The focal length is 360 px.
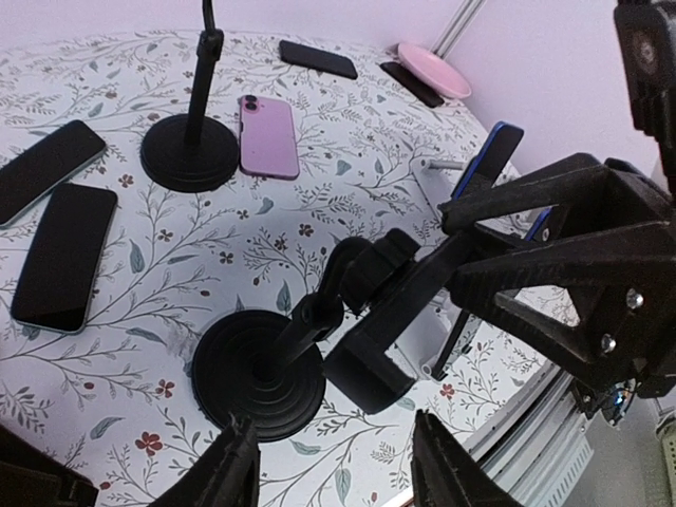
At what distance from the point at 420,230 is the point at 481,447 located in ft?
0.897

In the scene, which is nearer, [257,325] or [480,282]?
[480,282]

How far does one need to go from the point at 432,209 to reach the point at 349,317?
0.222 metres

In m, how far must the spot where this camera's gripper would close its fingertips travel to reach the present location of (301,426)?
0.198

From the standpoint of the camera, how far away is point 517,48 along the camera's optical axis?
64.9 cm

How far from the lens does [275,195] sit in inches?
15.29

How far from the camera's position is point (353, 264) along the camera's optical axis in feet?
0.404

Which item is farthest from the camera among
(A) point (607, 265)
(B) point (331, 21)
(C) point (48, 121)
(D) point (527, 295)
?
(B) point (331, 21)

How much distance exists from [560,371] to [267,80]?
0.613 meters

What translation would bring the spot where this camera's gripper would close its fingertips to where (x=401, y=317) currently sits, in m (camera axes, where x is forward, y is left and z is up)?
(0.024, -0.022, 0.029)

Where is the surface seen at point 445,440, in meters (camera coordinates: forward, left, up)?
(0.074, -0.026, -0.045)

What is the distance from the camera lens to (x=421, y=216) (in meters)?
0.472

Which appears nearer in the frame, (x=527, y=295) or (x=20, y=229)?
(x=20, y=229)

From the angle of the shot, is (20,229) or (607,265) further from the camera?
(20,229)

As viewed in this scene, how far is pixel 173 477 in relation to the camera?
211 millimetres

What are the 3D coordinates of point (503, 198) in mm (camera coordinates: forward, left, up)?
(138, -70, 21)

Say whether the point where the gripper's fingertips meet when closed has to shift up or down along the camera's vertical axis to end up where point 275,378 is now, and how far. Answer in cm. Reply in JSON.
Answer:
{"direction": "down", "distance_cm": 5.2}

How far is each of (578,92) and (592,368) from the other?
2.324ft

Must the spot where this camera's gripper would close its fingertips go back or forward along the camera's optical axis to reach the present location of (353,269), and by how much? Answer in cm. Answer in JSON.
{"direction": "forward", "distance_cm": 2.9}

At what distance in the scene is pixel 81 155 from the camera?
0.301 meters

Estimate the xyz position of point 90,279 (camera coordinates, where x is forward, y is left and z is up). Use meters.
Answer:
(0.252, 0.203, -0.026)

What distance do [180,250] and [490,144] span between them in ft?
1.179

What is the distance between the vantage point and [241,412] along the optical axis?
0.822ft

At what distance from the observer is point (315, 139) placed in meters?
0.464

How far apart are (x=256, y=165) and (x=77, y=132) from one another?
212mm

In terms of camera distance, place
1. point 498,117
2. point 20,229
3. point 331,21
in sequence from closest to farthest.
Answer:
point 20,229 → point 331,21 → point 498,117

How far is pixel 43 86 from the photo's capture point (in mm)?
331
